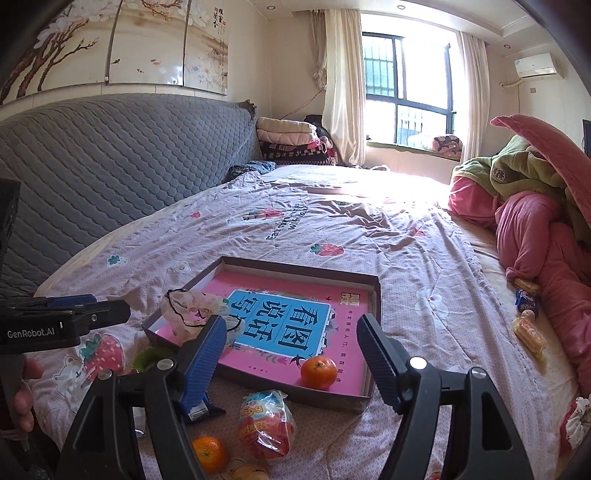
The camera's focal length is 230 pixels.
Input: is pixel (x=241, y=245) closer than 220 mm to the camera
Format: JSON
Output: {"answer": false}
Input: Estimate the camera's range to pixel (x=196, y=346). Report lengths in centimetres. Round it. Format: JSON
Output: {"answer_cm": 9}
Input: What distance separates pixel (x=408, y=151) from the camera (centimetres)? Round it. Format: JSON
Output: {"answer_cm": 232}
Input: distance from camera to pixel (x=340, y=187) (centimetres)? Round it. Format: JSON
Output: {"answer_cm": 98}
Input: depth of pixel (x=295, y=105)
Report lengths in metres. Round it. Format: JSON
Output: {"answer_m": 2.31}
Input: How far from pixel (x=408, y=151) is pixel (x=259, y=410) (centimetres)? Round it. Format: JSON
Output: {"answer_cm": 297}
